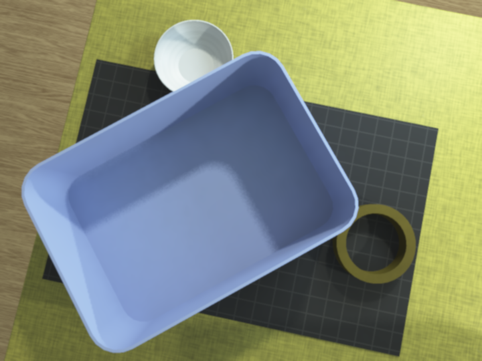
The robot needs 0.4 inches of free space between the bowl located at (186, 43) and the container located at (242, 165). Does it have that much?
no
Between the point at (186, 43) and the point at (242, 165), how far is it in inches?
7.2
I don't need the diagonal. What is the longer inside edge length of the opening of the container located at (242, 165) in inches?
12.1
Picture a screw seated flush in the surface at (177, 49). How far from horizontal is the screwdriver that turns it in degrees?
64
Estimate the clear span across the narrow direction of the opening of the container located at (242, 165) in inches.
8.4
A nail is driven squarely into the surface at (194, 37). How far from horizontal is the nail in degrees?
59
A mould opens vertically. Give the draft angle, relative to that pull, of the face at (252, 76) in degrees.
0
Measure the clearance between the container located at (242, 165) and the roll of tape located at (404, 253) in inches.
0.4
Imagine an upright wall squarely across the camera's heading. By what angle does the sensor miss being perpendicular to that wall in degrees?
5
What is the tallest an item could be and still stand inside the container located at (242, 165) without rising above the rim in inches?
4.2
